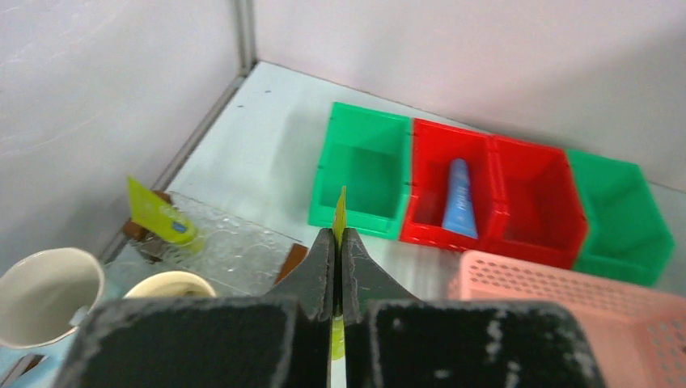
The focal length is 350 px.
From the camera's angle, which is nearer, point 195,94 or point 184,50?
point 184,50

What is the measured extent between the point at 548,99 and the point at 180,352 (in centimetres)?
67.9

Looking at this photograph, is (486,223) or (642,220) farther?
(642,220)

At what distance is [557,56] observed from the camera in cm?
52.6

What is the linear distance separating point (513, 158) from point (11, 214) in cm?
62.5

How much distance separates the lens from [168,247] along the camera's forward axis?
1.203ft

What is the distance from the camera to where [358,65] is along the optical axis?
0.633 meters

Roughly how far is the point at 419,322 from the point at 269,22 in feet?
2.216

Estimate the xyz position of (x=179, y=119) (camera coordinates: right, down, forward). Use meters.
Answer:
(-0.260, -0.118, 0.544)

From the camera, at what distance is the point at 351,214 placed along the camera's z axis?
451 millimetres

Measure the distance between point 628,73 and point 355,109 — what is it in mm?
413

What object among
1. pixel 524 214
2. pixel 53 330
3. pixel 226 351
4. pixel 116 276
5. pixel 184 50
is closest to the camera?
pixel 226 351

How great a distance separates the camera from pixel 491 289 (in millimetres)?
461

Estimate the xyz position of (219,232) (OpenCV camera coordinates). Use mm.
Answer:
(-140, 42, 386)

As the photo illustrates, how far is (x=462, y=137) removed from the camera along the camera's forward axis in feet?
1.725

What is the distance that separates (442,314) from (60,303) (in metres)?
0.422

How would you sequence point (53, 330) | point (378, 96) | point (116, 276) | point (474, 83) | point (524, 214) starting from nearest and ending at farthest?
point (53, 330) < point (116, 276) < point (524, 214) < point (474, 83) < point (378, 96)

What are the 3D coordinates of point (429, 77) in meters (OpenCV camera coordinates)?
(0.147, -0.207, 0.612)

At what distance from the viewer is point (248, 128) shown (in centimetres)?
56.4

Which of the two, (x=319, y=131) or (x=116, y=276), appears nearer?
(x=116, y=276)

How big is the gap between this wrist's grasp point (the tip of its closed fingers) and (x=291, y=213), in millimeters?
348

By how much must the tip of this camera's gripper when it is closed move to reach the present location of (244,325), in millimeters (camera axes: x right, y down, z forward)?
(-8, -7, -116)

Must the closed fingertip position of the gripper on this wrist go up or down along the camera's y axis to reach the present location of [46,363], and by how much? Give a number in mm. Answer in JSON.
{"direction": "down", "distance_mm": 123}

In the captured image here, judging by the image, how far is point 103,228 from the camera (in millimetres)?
451

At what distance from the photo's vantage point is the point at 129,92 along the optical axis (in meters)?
0.423

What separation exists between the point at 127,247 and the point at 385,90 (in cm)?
49.1

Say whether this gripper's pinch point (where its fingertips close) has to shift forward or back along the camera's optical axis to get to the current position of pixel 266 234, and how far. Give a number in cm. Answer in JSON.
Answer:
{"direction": "forward", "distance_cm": 24.4}
